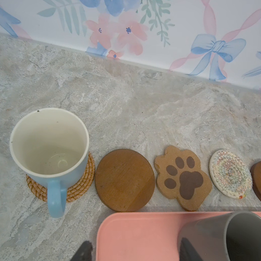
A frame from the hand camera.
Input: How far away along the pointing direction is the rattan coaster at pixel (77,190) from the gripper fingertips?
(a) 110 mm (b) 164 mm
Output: b
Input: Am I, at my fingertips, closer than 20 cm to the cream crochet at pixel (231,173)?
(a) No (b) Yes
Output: a
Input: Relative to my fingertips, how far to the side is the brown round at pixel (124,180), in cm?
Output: Left by 1.2 cm
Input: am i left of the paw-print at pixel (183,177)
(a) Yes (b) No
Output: a
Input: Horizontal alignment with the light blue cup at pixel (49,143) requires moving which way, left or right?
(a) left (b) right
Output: a
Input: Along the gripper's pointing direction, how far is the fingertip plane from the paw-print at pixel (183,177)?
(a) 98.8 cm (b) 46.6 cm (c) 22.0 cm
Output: c
